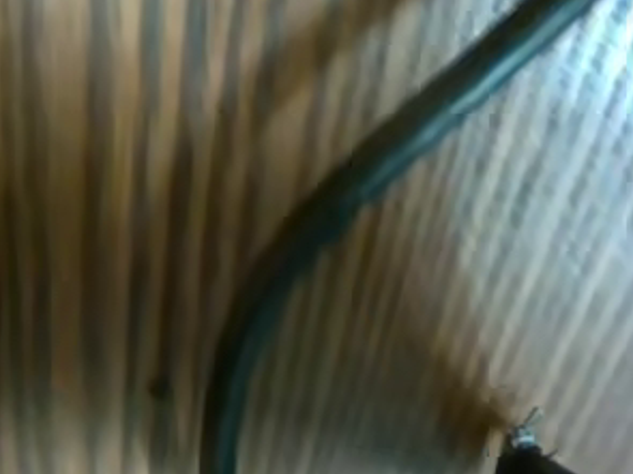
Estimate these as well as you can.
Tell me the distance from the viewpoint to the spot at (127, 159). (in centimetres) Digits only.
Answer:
7.7
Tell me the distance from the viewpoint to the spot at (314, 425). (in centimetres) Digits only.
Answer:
9.9
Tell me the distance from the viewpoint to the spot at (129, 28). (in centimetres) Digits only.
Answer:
7.0
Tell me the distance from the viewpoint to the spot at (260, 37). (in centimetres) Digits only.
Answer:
7.2
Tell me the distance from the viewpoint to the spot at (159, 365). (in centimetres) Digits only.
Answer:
9.2
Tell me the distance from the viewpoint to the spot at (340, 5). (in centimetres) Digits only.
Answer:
7.2
